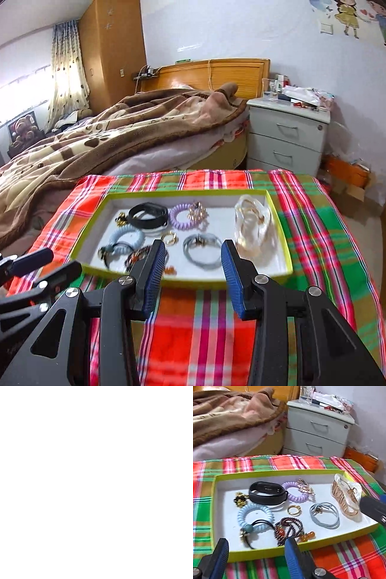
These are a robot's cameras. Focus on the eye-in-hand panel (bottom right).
What's the camera's distance to the grey nightstand at (x=319, y=431)?
[A] 131.6cm
[B] 289.7cm
[C] 88.7cm
[D] 195.2cm
[C] 88.7cm
What's the camera's distance to the point at (x=239, y=438)?
[A] 26.7cm
[B] 123.6cm
[C] 57.5cm
[C] 57.5cm
What's the camera's distance to the point at (x=237, y=469)?
[A] 15.4cm
[B] 7.4cm
[C] 3.5cm
[D] 32.1cm
[D] 32.1cm
What's the camera's distance to the point at (x=266, y=407)?
[A] 141.9cm
[B] 80.3cm
[B] 80.3cm
